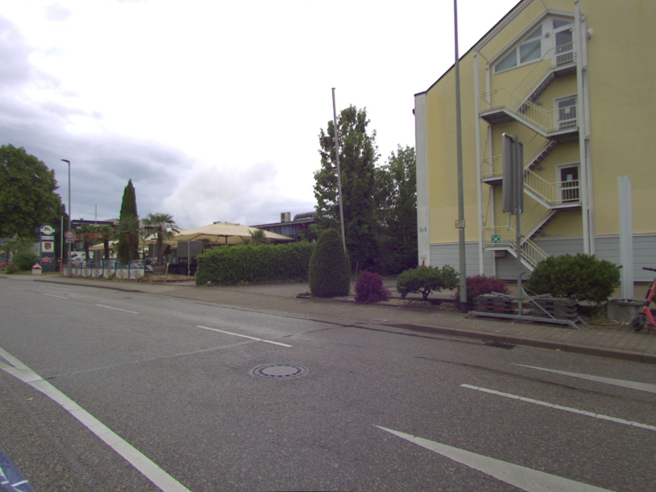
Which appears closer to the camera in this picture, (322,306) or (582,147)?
(322,306)

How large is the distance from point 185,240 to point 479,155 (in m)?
20.6

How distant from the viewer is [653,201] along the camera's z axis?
703 inches

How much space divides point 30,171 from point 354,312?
68641 mm

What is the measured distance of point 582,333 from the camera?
810 centimetres

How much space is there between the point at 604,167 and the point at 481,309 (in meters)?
13.8

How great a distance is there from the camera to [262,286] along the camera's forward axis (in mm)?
21549

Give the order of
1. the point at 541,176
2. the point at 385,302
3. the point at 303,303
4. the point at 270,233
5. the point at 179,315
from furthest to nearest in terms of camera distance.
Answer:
1. the point at 270,233
2. the point at 541,176
3. the point at 303,303
4. the point at 385,302
5. the point at 179,315

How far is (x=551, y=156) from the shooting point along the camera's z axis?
20.2m

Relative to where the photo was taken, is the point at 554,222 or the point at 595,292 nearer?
the point at 595,292

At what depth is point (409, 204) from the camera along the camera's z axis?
3110cm

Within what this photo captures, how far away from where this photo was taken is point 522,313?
9.83 meters

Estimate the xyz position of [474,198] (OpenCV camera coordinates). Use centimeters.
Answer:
(793, -251, 2250)

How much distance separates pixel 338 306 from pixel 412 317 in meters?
2.88

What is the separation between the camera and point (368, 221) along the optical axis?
27569mm

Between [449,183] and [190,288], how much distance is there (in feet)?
49.4

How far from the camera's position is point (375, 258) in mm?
29903

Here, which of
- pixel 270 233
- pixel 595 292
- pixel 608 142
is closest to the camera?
pixel 595 292

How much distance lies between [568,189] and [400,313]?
13.6 meters

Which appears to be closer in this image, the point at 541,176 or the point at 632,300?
the point at 632,300

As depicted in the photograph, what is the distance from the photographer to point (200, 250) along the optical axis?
78.8 feet

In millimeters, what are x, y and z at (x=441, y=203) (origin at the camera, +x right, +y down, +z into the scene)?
(6483, -2346, 23708)

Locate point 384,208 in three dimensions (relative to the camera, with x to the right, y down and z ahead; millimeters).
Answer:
(4465, -2924, 32490)
